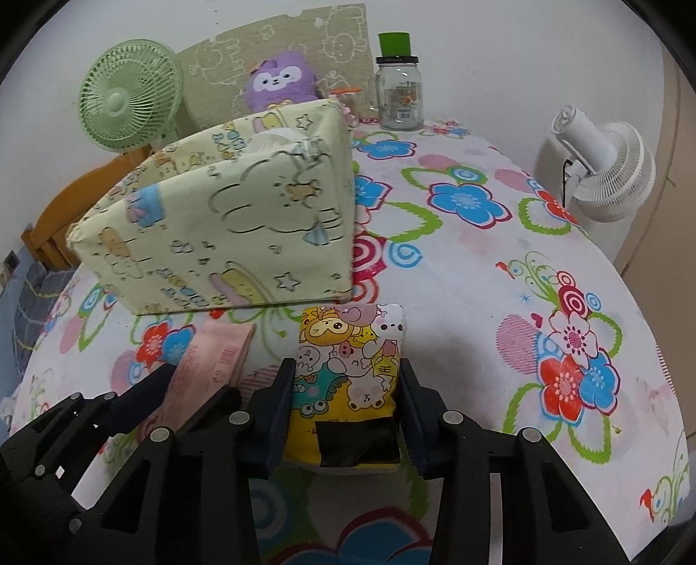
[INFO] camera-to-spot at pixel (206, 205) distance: 11.2 cm
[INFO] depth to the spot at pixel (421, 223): 21.5 cm
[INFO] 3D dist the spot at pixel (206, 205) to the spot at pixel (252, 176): 2.9 cm
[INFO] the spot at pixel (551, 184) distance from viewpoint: 61.4 cm
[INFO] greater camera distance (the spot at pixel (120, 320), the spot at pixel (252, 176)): the spot at pixel (120, 320)
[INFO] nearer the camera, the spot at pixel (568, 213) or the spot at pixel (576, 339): the spot at pixel (576, 339)
